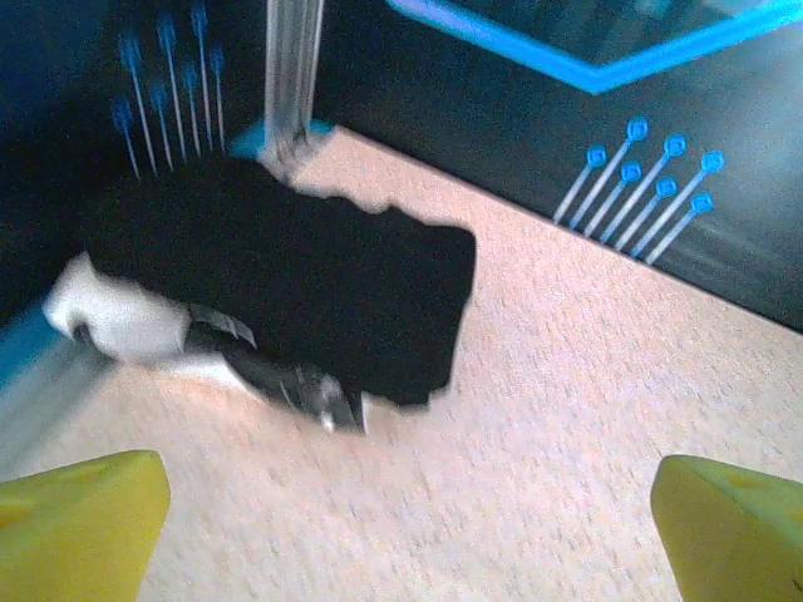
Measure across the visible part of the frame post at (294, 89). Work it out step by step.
Real size ≈ 5.1 cm
Endpoints: (265, 88), (312, 90)
Apparent size = √((312 − 265)² + (90 − 88)²) = 47 px
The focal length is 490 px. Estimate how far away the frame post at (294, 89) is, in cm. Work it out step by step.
Depth = focal length × real size ÷ apparent size = 490 × 5.1 ÷ 47 = 53.2 cm
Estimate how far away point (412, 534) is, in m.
0.303
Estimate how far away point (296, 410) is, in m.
0.308
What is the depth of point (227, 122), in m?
0.471
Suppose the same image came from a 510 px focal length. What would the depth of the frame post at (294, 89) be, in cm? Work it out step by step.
Depth = focal length × real size ÷ apparent size = 510 × 5.1 ÷ 47 = 55.3 cm
